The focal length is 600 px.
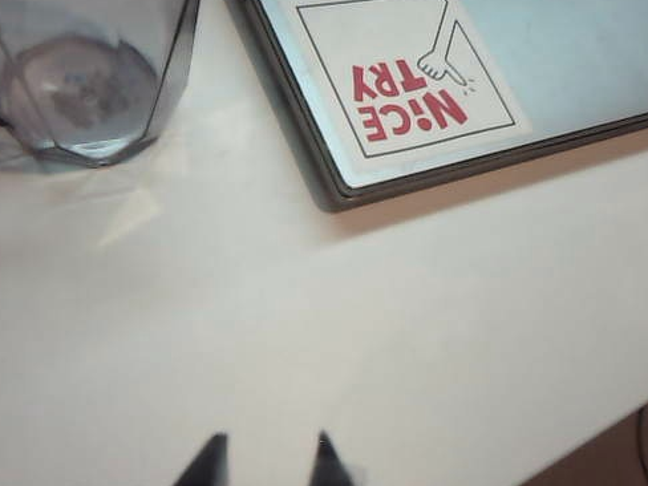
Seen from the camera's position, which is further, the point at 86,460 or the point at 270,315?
the point at 270,315

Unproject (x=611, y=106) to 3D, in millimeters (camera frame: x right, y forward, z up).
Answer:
(136, 283, 65)

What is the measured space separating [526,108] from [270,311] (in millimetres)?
147

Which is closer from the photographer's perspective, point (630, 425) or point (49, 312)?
point (49, 312)

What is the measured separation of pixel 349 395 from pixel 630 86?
0.208 m

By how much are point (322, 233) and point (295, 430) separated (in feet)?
0.242

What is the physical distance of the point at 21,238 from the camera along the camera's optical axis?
0.203 meters

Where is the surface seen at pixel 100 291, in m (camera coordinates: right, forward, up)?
(-0.074, 0.203, -0.016)

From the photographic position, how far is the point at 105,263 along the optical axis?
0.207 meters

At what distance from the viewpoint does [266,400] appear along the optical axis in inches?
8.01

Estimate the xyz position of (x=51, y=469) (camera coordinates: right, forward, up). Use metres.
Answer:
(-0.079, 0.179, -0.065)

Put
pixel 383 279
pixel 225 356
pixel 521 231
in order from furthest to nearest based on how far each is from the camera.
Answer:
pixel 521 231 > pixel 383 279 > pixel 225 356

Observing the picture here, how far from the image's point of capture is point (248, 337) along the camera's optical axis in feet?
0.689

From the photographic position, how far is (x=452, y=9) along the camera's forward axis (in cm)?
27.8

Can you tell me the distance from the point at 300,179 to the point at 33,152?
9.7 cm

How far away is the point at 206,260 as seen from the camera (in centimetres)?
21.7

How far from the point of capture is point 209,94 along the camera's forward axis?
0.808 feet

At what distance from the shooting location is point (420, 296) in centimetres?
23.5

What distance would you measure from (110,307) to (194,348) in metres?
0.031

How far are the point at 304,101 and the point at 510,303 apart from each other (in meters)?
0.116

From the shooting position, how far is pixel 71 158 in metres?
0.215

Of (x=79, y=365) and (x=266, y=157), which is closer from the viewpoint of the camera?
(x=79, y=365)

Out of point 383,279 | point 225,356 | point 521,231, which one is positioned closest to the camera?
point 225,356
